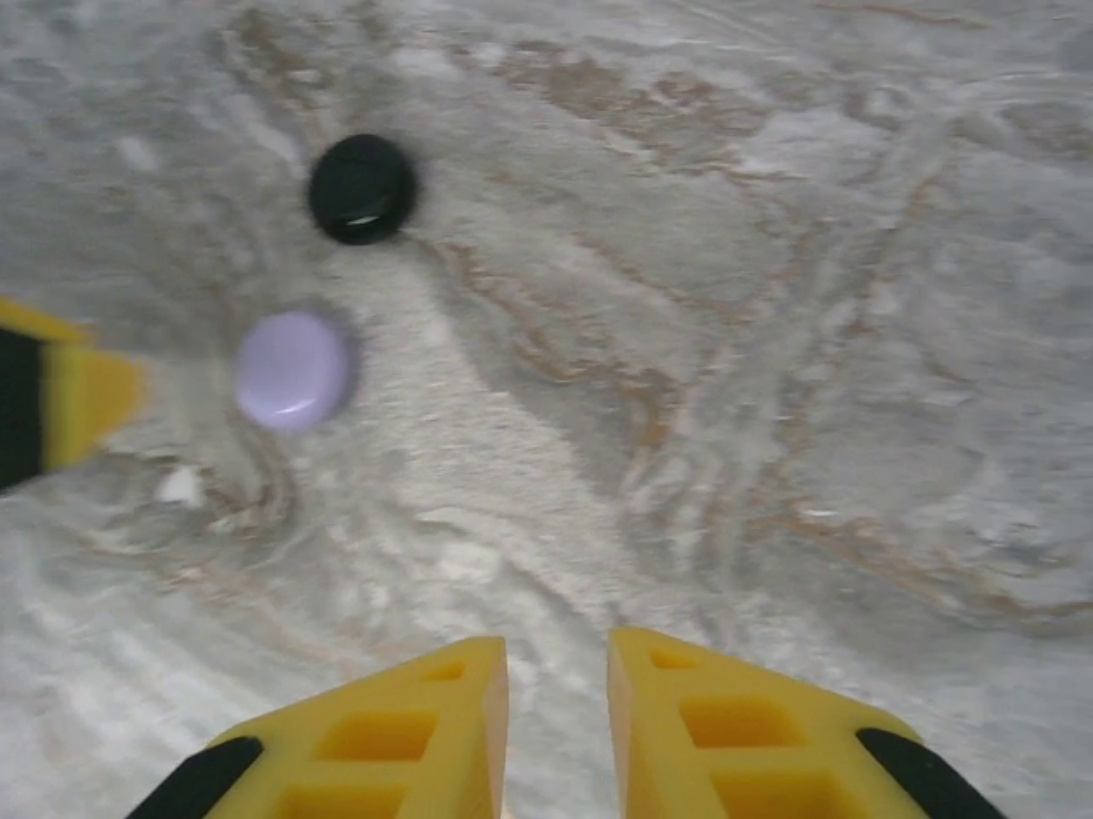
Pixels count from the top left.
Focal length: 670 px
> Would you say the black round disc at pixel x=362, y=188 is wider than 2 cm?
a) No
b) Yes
b
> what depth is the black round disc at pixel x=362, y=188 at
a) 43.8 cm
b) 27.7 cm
b
